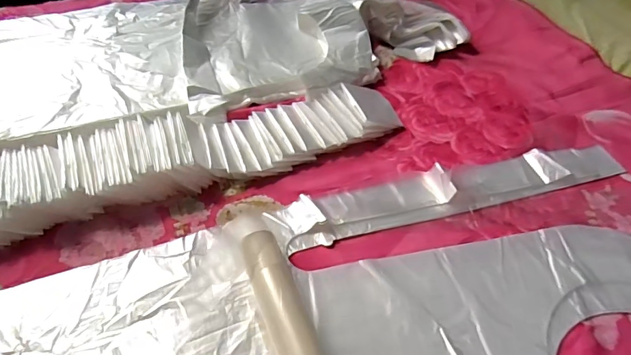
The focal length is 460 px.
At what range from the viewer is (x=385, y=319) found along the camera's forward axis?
1.430 ft

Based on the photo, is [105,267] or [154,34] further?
[154,34]

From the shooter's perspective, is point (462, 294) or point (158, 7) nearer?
point (462, 294)

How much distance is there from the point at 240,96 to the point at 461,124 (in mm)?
296

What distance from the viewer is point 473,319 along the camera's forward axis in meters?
0.447

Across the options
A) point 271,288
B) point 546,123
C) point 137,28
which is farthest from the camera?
point 137,28

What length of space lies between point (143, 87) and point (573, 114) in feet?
1.905

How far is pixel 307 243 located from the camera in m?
0.487

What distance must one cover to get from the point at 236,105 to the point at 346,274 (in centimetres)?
27.7

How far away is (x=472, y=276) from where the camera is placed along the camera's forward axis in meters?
0.480

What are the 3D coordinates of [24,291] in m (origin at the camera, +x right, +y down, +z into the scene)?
(-0.285, 0.112, 0.417)

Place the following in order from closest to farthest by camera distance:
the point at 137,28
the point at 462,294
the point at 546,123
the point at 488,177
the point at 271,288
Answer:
the point at 271,288 → the point at 462,294 → the point at 488,177 → the point at 546,123 → the point at 137,28

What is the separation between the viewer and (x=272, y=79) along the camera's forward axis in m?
0.640

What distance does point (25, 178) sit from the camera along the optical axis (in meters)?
0.450

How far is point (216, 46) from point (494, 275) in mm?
489

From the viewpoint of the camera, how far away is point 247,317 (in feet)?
1.390

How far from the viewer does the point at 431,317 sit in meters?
0.443

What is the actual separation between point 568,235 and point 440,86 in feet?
0.854

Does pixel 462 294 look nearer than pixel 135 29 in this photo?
Yes

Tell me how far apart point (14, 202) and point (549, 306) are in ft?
1.752

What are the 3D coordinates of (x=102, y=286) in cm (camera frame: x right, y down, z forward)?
(-20.9, 10.7, 42.8)

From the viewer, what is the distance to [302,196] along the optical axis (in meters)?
0.518

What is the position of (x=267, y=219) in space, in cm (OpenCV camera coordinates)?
(-5.4, 4.6, 49.7)
